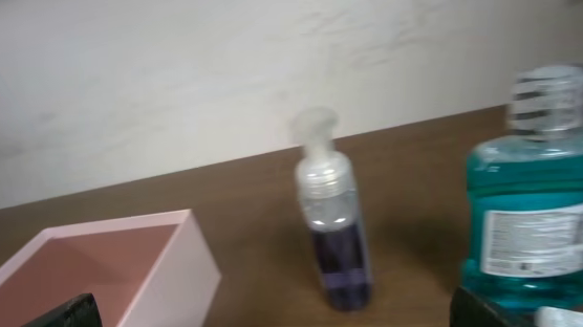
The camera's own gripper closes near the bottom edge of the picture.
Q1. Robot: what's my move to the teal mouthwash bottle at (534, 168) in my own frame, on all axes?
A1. I'd say 6.0 inches right, 0.1 inches up and 4.2 inches forward.

